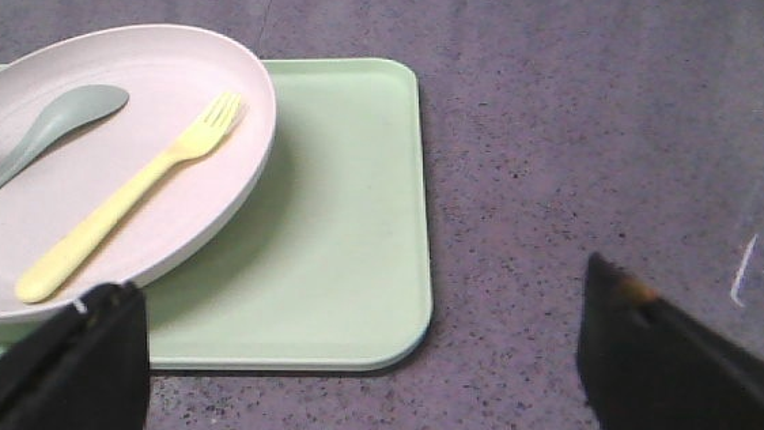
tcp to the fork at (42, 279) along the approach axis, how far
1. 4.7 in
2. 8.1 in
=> 2.
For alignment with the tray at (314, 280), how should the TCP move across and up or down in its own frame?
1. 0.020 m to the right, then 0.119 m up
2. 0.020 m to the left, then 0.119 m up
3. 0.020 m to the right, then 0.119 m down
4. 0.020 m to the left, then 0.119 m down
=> 4.
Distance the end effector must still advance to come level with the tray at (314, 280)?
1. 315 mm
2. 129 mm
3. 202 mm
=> 3.
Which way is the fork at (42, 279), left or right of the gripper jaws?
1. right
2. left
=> 2.
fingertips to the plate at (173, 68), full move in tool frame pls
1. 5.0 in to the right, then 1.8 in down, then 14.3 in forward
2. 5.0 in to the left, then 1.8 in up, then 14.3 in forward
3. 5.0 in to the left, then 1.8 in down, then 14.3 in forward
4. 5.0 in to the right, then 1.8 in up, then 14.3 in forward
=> 3.
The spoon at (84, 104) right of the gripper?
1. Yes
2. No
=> 2.
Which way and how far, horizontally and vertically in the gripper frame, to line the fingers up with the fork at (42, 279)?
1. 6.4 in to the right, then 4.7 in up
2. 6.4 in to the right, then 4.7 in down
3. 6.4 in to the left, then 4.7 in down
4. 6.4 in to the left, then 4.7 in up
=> 3.
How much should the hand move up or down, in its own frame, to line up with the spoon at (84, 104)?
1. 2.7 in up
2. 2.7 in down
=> 2.
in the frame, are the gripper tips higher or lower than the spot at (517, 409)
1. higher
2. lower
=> 1.
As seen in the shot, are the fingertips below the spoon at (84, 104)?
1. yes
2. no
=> 1.
